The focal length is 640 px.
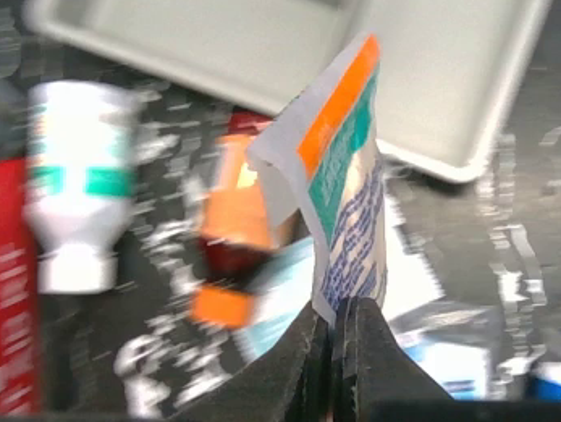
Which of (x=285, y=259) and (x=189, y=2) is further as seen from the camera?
(x=189, y=2)

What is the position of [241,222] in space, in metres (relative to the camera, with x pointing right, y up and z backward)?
(-0.017, -0.005, -0.296)

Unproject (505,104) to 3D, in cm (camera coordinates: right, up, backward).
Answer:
(10.4, 5.0, -28.6)

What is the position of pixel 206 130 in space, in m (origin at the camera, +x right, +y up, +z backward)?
(-0.038, 0.043, -0.349)

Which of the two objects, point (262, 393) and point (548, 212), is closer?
point (262, 393)

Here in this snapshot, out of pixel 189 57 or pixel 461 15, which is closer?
pixel 461 15

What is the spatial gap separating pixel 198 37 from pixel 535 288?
0.221 metres

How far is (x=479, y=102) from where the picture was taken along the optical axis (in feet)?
1.048

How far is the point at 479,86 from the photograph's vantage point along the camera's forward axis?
1.051 feet

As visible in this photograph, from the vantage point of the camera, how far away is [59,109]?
32.0 cm

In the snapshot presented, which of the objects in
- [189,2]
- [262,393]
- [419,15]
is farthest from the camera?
[189,2]

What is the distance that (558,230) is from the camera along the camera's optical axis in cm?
30.7

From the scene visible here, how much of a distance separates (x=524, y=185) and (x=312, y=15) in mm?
142

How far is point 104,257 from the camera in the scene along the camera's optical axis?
0.324 meters

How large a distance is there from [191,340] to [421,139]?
0.520 ft

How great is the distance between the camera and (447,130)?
12.66 inches

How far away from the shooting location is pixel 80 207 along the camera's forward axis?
0.314m

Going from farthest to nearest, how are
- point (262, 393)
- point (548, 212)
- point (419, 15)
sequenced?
point (419, 15) > point (548, 212) > point (262, 393)

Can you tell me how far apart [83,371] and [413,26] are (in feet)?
0.824

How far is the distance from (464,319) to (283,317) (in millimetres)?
92

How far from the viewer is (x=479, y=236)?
31.5cm

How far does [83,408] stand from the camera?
0.347m

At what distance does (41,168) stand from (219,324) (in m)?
0.114
